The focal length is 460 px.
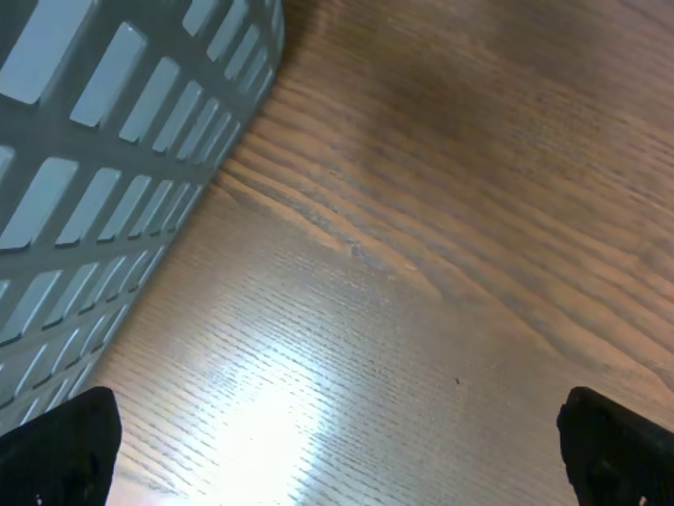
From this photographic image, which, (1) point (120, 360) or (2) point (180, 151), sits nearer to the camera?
(2) point (180, 151)

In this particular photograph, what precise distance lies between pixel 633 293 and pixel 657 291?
13 millimetres

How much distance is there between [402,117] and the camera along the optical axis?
0.272m

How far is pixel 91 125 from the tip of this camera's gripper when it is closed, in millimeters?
93

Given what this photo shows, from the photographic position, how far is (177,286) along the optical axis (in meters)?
0.287

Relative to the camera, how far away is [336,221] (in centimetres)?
27.7

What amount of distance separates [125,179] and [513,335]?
22.3 centimetres

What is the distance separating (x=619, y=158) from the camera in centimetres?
26.2

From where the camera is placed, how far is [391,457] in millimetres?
278

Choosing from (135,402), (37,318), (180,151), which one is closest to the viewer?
(37,318)

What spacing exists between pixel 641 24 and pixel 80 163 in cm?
29.8

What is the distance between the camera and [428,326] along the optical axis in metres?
0.274

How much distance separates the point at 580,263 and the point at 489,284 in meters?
0.054

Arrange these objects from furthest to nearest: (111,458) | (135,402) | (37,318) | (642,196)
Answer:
(135,402), (642,196), (37,318), (111,458)

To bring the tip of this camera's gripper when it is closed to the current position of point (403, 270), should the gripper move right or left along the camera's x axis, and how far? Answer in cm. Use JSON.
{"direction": "right", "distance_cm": 4.1}

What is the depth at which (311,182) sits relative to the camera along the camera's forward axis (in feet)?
0.911

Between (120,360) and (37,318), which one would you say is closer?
(37,318)

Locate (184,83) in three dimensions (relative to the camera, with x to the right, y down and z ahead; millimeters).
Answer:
(-50, -55, 148)

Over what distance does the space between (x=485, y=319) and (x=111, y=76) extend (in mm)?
230

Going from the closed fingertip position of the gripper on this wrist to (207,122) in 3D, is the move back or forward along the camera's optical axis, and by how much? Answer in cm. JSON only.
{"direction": "forward", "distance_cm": 9.3}

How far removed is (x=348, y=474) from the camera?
28.0cm

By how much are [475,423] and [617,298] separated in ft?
0.363

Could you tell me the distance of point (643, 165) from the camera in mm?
261

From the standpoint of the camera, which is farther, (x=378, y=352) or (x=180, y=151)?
(x=378, y=352)

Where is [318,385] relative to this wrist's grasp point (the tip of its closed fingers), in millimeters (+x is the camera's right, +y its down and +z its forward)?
(-10, 48, 185)

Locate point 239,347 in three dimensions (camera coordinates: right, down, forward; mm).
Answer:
(-61, 59, 284)

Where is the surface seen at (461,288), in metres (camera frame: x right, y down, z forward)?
(0.074, 0.021, 0.272)
